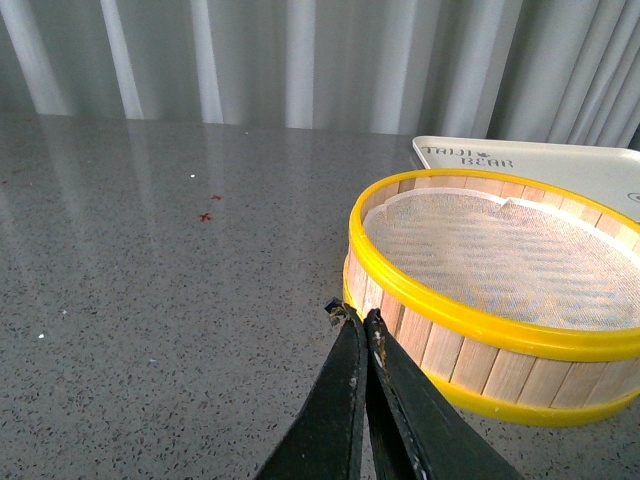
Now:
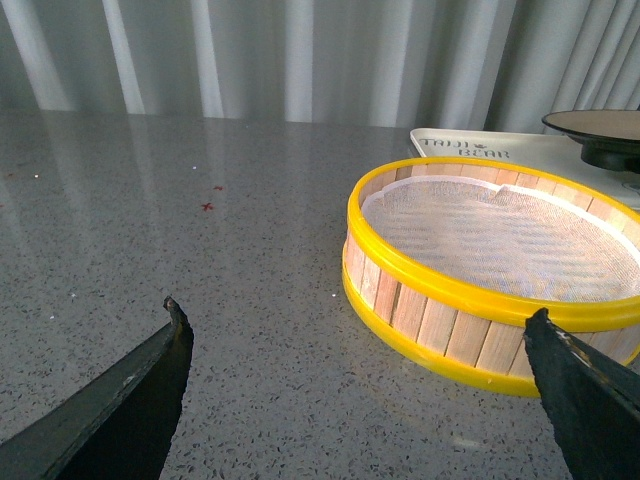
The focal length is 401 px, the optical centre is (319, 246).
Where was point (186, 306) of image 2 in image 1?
[181, 324]
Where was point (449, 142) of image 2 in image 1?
[452, 150]
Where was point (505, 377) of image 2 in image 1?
[513, 406]
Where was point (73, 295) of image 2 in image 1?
[64, 312]
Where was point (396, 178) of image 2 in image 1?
[399, 191]
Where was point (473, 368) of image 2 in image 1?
[479, 395]
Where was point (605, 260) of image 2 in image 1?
[615, 279]
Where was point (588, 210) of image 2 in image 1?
[596, 226]
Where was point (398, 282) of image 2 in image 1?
[401, 305]
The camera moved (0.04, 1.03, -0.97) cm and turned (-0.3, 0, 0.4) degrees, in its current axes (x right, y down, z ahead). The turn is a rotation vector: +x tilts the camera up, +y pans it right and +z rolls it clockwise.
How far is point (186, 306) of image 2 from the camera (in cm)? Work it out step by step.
In image 1: (181, 324)
Lens distortion: small
Without the rotation = (181, 324) rotated by (0.3, 0, -0.4) degrees = (182, 323)
Parallax in y = 323 − 306 = 17 px
Pixels from centre = 323 − 246 = 77 px
Depth = (focal length × move down − pixels from centre × move ahead) ÷ parallax = (401 × 1.03 − 77 × (-0.97)) ÷ 17 = (413.03 − (-74.69)) ÷ 17 = 487.72 ÷ 17 = 28.7 cm
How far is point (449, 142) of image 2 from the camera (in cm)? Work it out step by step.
In image 1: (452, 150)
Lens distortion: small
Without the rotation = (452, 150) rotated by (0.3, 0, -0.4) degrees = (451, 147)
Parallax in y = 147 − 142 = 5 px, too small to triangulate
Depth ≈ 66.3 cm
